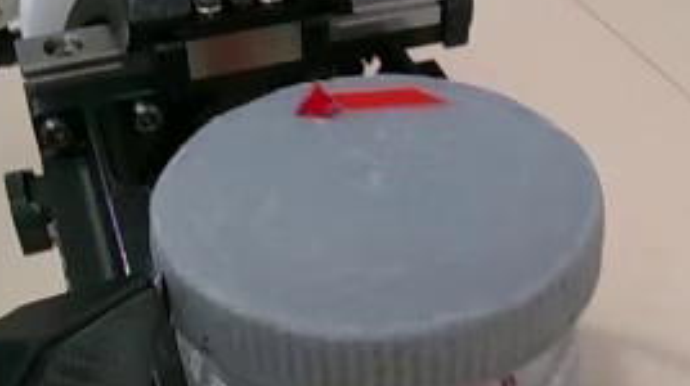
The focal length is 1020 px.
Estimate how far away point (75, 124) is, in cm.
16.0
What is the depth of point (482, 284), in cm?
9.8
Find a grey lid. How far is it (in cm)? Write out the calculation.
Position in the image: (356, 253)
Opposite edges: (153, 238), (601, 238)
Size in pixels = 601 − 153 = 448 px
Physical size ≈ 4.7 cm
Distance from the camera = focal length × physical size ÷ size in pixels = 1020 × 4.7 ÷ 448 = 10.7 cm
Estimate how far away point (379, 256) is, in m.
0.101
